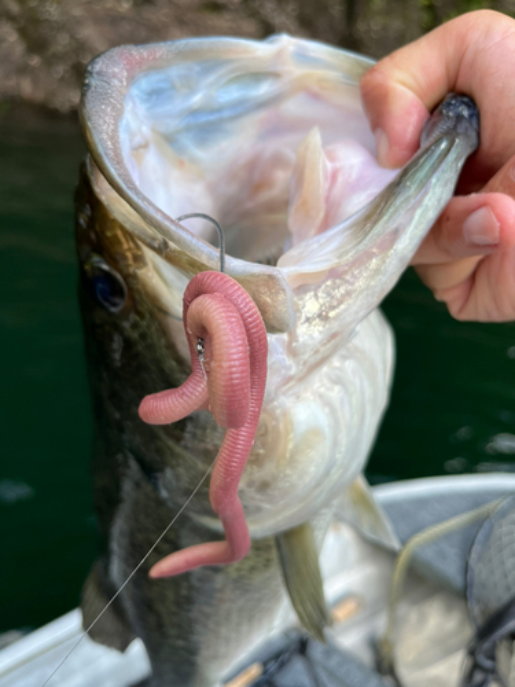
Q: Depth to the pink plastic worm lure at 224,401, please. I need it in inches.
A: 9.6 inches
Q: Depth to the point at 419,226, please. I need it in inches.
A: 12.4 inches
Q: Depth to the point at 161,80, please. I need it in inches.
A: 13.0 inches
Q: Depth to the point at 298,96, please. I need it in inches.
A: 14.3 inches
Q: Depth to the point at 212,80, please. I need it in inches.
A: 13.7 inches
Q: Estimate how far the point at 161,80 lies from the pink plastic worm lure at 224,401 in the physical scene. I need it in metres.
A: 0.149 metres
